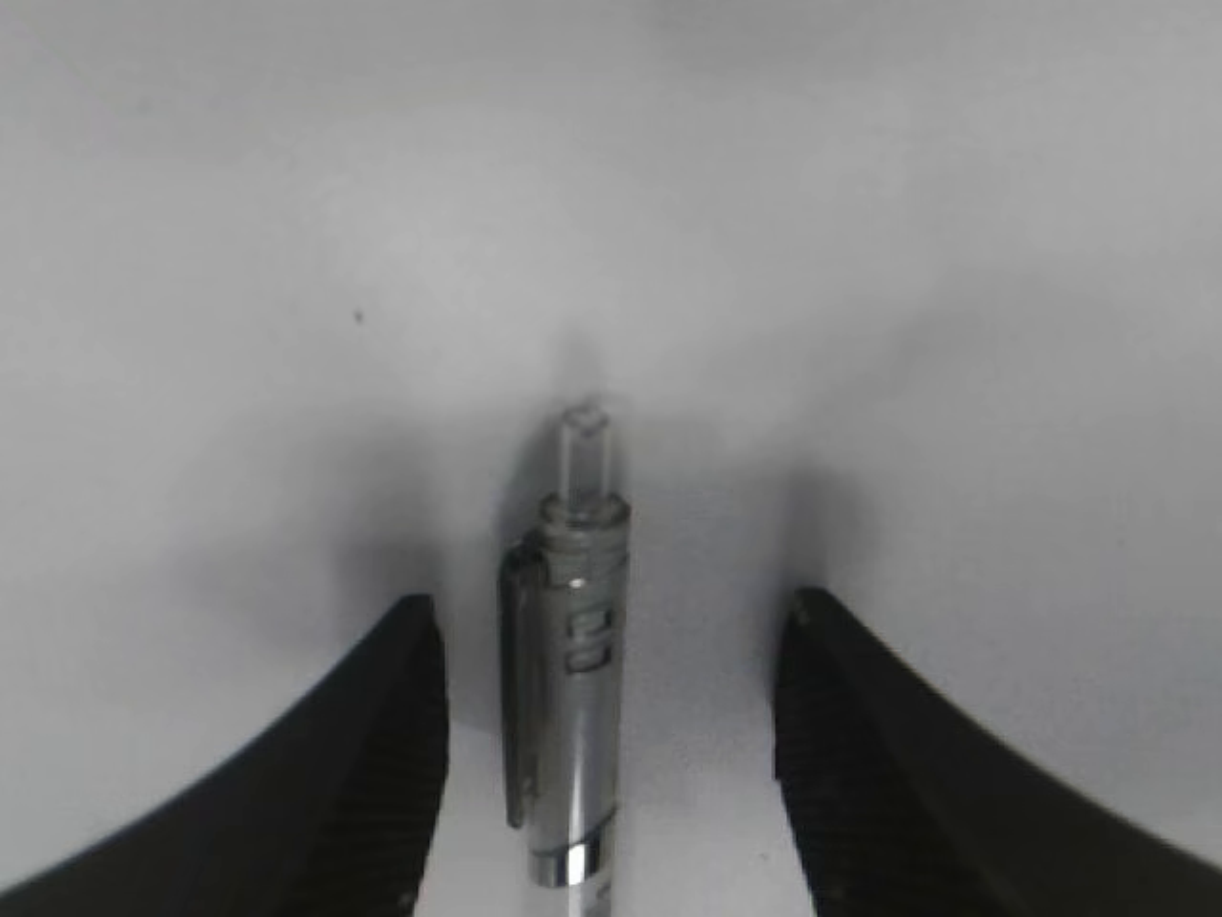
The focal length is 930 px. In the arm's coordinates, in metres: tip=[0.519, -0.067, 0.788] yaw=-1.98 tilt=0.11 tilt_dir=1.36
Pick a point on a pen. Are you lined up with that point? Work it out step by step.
Pen: at (575, 709)
Spot straight below the gripper: (605, 618)
Error right in the image ≈ -0.003 m
Error up in the image ≈ -0.007 m
Image right, in the arm's axes = (cos(yaw), sin(yaw)) = (cos(-1.98), sin(-1.98)) = (-0.398, -0.917)
Image up, in the arm's axes = (-sin(yaw), cos(yaw)) = (0.917, -0.398)
Move = error right * image right + error up * image up = -0.003 * (-0.398, -0.917) + (-0.007) * (0.917, -0.398) = (-0.005, 0.006) m
Goal = tip + move = (0.519, -0.067) + (-0.005, 0.006) = (0.514, -0.061) m
Length of the move = sqrt((-0.005)^2 + 0.006^2) = 0.008 m
Lined up (within 0.02 m)? 0.008 < 0.02, so yes
